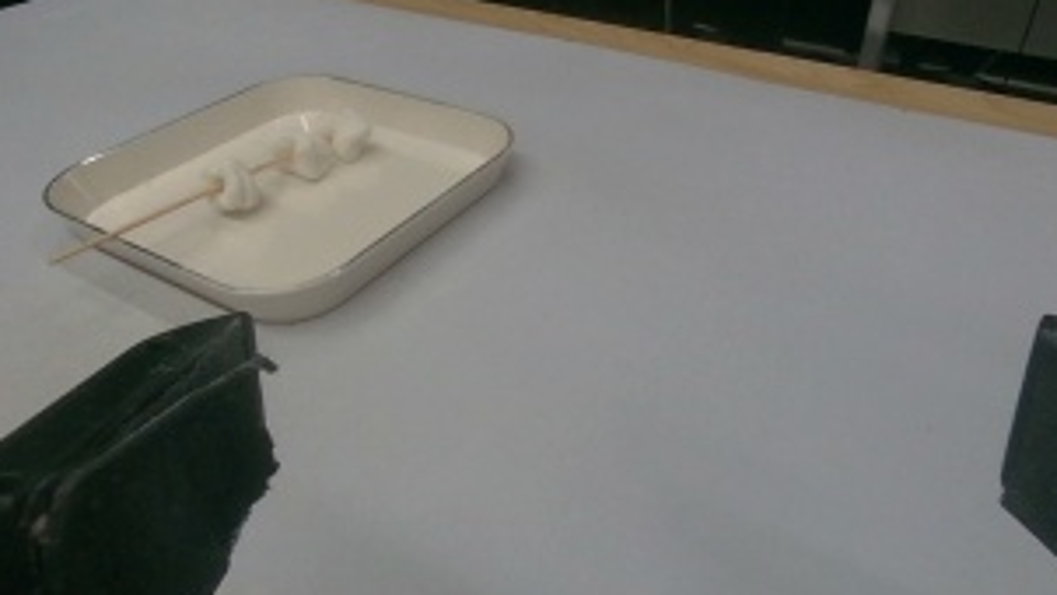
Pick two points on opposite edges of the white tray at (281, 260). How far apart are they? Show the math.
Real span ≈ 15.5 cm
Edge pixels: (138, 264), (478, 116)
Span in pixels = sqrt((478 - 138)^2 + (264 - 116)^2) = 371 px
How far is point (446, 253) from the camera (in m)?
0.293
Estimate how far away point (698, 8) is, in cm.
186.0
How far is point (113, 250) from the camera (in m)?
0.279
